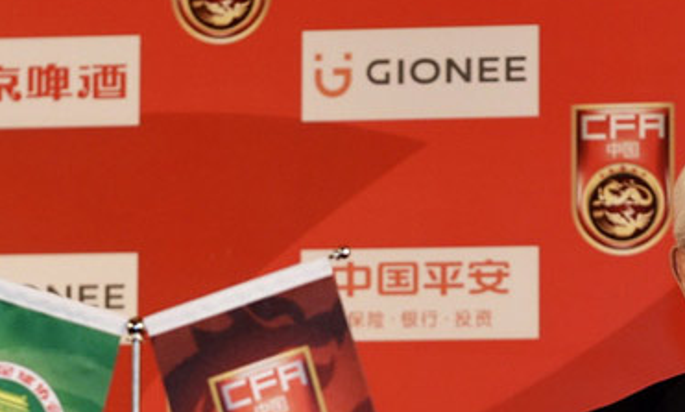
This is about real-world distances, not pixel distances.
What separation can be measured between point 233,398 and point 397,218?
223 centimetres

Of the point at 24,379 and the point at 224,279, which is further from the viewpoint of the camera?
the point at 224,279

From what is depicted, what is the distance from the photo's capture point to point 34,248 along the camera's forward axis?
3998 millimetres

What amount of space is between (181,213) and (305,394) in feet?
7.61

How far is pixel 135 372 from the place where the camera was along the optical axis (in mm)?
1722

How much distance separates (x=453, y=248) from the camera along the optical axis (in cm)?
389

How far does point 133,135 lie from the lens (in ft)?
13.2

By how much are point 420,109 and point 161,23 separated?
567 mm

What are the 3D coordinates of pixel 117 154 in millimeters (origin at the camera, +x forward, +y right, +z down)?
(4010, -461, -106)

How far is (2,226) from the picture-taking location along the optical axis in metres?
4.02

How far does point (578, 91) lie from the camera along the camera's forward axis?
3.90m

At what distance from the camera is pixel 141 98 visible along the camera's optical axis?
4.02 m

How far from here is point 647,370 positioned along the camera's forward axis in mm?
3827

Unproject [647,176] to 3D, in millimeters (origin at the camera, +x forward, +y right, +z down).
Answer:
(3861, 595, -57)

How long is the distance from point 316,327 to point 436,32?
2300mm

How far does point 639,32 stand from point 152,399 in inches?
47.6

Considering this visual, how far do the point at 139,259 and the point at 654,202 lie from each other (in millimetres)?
1033

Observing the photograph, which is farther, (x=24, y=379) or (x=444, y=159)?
(x=444, y=159)

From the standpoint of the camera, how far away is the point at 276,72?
4001mm

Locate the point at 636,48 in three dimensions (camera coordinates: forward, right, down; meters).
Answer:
(3.89, 0.58, -0.31)
